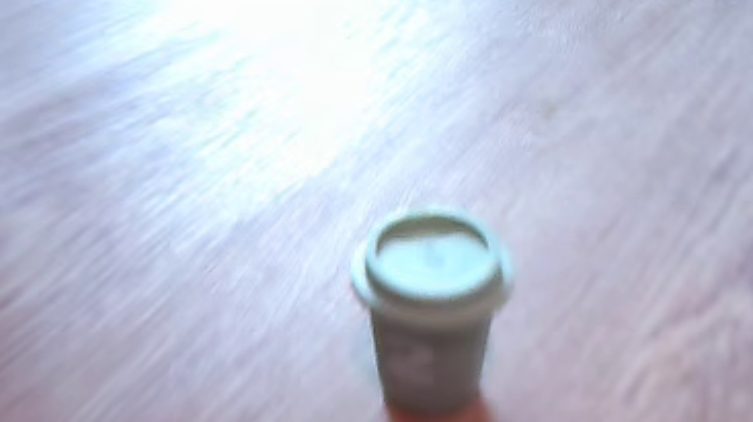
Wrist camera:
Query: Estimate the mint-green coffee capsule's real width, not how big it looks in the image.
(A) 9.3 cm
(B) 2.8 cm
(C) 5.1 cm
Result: (B)
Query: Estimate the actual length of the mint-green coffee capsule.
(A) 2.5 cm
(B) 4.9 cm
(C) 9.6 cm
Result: (B)
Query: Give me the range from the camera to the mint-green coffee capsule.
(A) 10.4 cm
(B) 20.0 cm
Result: (B)
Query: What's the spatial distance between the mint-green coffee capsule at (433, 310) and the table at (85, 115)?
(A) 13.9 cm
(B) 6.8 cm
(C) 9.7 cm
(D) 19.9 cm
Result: (D)
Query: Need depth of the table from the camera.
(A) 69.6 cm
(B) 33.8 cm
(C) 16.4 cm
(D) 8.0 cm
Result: (B)
